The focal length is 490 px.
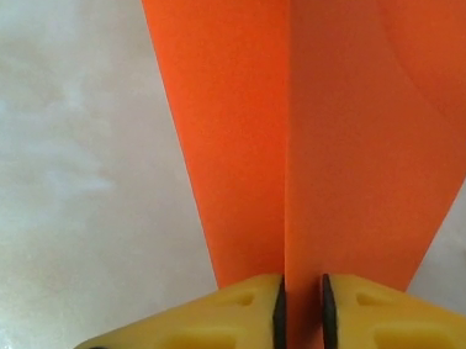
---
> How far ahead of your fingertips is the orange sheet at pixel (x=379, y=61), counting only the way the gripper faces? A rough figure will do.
2 inches
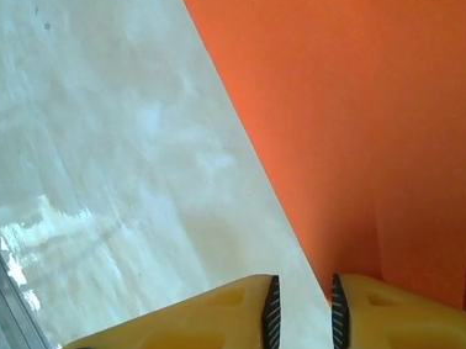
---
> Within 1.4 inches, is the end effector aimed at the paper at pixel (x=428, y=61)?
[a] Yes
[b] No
b
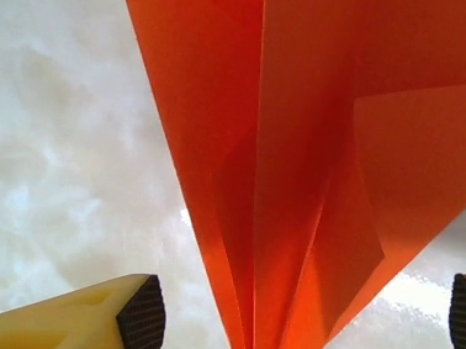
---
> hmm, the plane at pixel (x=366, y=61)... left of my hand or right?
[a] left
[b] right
b
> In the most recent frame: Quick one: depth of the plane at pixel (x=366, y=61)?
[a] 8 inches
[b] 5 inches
b
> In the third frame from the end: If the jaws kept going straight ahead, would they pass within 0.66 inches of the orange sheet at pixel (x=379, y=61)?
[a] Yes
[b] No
b
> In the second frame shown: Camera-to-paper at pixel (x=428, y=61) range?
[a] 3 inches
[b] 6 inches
a
